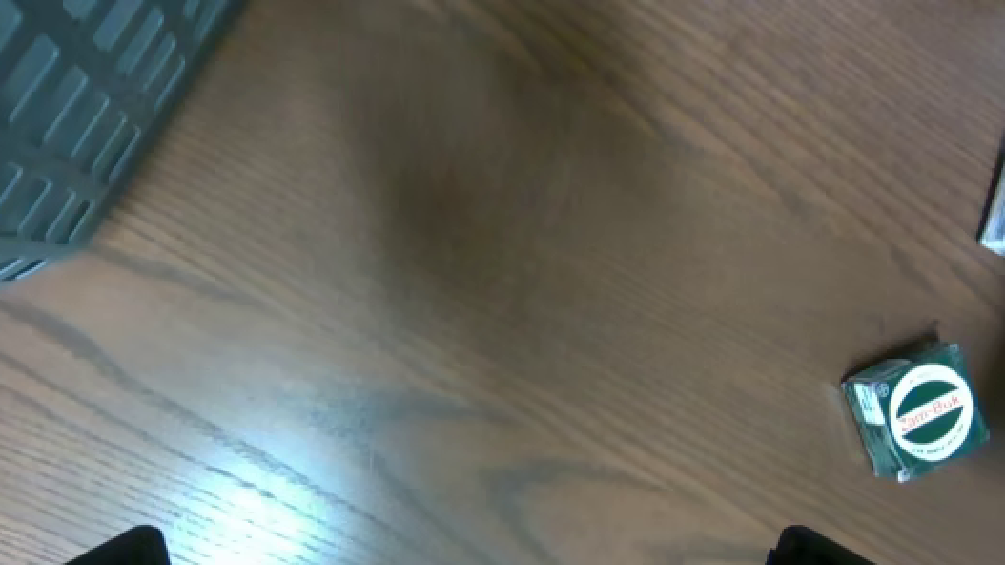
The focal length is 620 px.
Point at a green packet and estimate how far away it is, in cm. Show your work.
Pixel: (910, 397)
Endpoints: (860, 434), (974, 391)
Size in the image = √((974 − 860)² + (434 − 391)²) = 122 px
Physical size ≈ 7.1 cm
Distance = focal length × physical size / size in the image = 620 × 7.1 / 122 = 36.1 cm
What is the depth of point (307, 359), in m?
0.325
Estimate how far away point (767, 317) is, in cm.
36.4
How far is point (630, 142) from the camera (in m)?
0.349
